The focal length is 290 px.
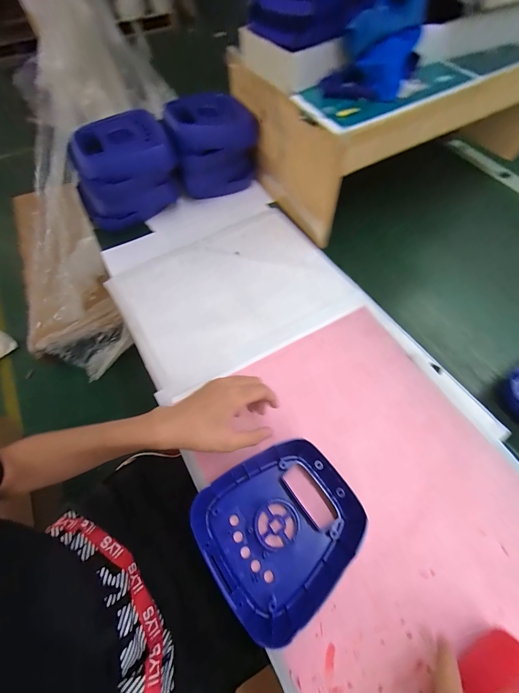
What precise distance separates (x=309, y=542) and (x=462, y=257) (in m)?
0.965

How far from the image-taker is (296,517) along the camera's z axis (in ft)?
1.189

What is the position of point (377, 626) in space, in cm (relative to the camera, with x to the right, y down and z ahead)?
(12.9, 30.8, 32.0)

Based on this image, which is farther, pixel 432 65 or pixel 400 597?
pixel 432 65

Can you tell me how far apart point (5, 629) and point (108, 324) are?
3.517 ft

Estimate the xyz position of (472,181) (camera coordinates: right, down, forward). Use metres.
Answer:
(0.571, -0.441, 0.781)

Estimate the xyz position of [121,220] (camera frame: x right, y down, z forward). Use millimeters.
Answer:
(-282, -257, 598)

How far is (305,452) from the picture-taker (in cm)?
38.0

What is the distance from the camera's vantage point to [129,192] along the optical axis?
550 mm

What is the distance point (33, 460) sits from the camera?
0.345 metres

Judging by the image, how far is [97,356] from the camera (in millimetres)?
1233

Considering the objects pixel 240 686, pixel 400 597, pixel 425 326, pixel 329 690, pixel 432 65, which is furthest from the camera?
pixel 425 326

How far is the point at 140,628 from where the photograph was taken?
1.245ft

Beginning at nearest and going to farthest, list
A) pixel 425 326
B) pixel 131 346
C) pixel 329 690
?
1. pixel 329 690
2. pixel 425 326
3. pixel 131 346

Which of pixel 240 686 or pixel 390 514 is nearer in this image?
pixel 390 514

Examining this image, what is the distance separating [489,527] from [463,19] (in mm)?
797

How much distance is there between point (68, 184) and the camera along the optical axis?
1469 millimetres

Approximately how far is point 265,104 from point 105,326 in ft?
3.359

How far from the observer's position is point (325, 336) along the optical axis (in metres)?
0.496

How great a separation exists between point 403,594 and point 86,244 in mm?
1545

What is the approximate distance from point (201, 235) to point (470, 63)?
1.880 ft

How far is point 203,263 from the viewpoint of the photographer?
57.4cm

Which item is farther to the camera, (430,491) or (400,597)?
(430,491)
